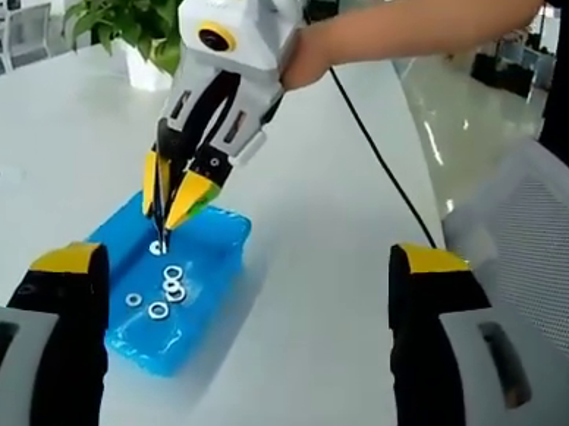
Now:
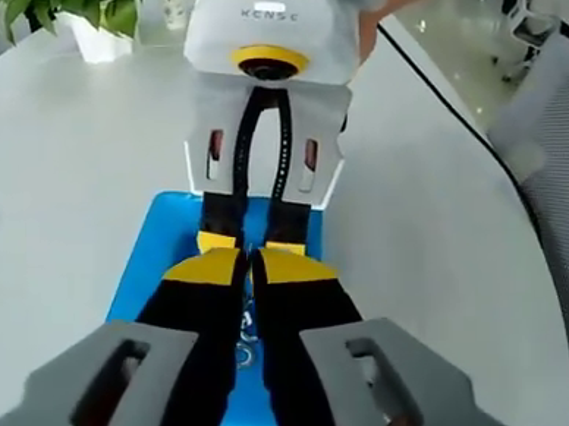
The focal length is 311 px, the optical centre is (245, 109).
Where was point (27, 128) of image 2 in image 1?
[67, 121]
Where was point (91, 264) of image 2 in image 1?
[83, 225]
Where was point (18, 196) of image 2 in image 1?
[45, 167]
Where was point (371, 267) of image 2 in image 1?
[284, 289]
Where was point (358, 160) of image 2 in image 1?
[312, 212]
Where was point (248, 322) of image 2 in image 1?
[173, 292]
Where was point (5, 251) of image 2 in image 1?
[21, 199]
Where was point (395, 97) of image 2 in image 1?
[370, 173]
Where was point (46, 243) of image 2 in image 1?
[55, 203]
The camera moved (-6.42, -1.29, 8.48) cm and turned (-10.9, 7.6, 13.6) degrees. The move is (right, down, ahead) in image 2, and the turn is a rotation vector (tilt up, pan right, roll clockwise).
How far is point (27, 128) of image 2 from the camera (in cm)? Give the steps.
In image 1: (67, 121)
Lens distortion: too large to triangulate
Depth by eye ≈ 40.9 cm
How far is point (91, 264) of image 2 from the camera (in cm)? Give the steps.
In image 1: (83, 225)
Lens distortion: too large to triangulate
Depth by eye ≈ 22.2 cm
